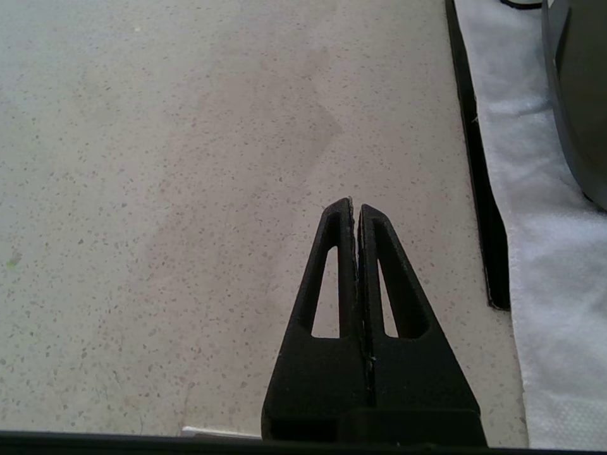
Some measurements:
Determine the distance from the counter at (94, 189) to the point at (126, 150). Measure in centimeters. approximately 4.4 cm
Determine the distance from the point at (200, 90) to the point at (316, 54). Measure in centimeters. approximately 12.5 cm
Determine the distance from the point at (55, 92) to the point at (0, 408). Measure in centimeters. approximately 28.0 cm
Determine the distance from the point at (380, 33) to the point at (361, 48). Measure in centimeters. approximately 3.5 cm
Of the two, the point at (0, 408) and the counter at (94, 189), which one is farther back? the counter at (94, 189)
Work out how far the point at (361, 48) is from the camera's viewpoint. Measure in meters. approximately 0.435 m
